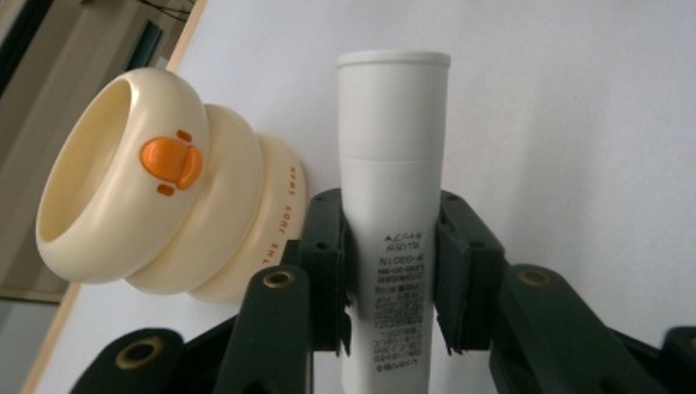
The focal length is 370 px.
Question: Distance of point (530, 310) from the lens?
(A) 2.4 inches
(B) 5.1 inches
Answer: A

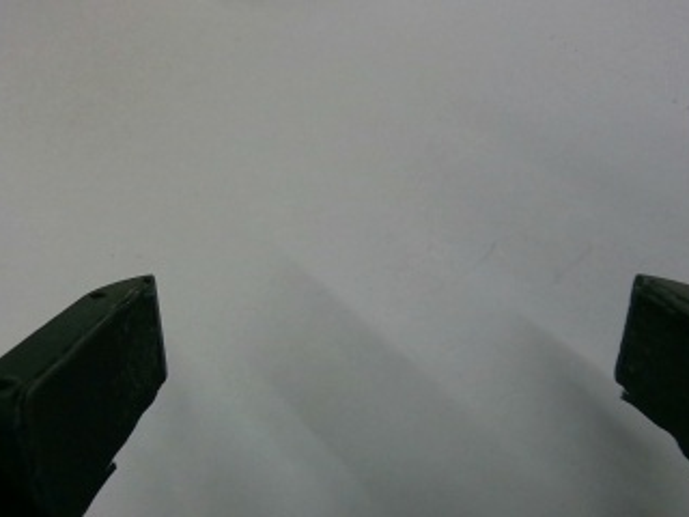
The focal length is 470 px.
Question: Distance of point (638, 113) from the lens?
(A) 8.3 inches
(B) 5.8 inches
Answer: B

